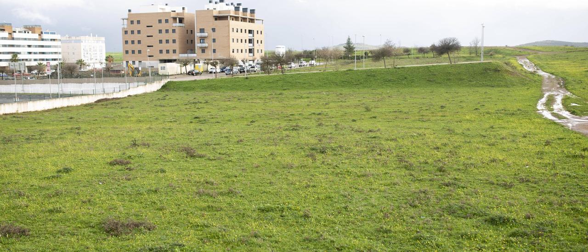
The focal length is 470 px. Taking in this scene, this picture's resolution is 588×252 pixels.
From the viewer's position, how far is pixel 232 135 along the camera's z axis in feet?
81.8

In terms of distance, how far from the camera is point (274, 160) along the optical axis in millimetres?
18672

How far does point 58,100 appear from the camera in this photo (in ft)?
136

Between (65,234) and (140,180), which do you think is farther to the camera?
(140,180)

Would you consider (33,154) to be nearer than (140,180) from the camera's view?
No

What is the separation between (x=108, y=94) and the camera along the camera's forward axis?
49.7 metres

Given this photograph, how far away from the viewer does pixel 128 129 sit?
27609 millimetres

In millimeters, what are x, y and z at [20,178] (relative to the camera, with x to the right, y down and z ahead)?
(-9135, 1756, 15812)

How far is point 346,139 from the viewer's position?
23281mm

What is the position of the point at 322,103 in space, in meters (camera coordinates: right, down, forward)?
(2.61, -2.06, 42.97)

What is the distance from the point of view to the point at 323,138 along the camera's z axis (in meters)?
23.6

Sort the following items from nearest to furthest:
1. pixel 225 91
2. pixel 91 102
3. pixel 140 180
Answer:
pixel 140 180
pixel 91 102
pixel 225 91

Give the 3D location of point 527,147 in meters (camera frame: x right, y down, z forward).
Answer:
(9.97, 0.91, 20.20)

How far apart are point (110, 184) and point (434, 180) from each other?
10404mm

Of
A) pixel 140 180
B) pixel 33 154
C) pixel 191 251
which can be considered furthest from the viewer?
pixel 33 154

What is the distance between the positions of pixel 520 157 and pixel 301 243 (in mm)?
11757

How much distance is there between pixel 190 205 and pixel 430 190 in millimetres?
7040

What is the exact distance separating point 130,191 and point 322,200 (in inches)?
228

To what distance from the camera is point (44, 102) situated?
39844mm

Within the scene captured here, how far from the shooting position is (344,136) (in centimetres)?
2430

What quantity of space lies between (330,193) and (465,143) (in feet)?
33.3

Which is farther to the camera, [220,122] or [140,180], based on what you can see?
[220,122]

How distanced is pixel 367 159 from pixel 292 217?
733 cm
